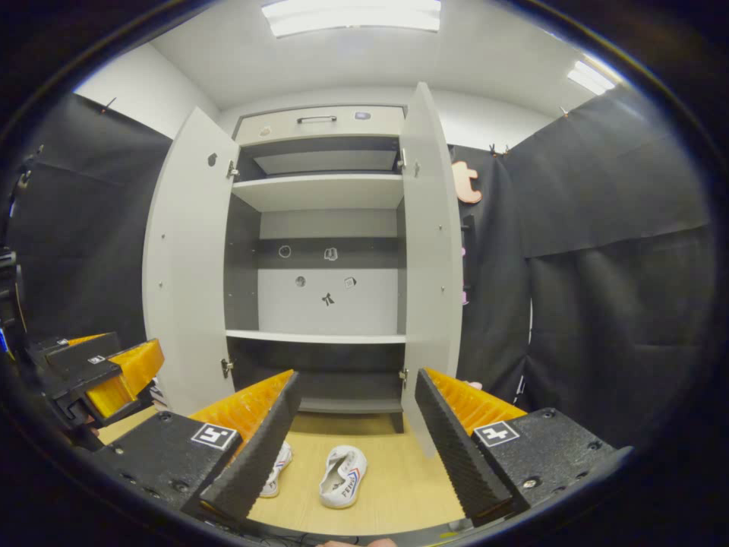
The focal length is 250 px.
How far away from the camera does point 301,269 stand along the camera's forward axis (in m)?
0.815

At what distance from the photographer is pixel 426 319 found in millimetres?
405

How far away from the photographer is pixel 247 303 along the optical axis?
696mm

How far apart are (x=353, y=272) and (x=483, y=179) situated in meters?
0.992

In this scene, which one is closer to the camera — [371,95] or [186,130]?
[186,130]

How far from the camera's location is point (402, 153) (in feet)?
1.881

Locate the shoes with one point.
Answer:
(278,465)

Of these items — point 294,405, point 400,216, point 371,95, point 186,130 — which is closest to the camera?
point 294,405

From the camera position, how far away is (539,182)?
92.3cm

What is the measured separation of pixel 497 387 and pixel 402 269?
100.7 centimetres

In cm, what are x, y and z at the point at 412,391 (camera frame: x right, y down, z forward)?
(10.4, 27.6, 44.4)

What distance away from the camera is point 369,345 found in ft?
2.571

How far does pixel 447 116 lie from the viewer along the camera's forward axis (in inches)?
50.54

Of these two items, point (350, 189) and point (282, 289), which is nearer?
point (350, 189)

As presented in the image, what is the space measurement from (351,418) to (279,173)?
99.1 cm

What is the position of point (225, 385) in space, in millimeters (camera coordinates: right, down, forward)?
(-344, 319, 477)

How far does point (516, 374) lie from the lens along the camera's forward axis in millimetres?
1056

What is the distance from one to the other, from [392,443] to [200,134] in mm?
978
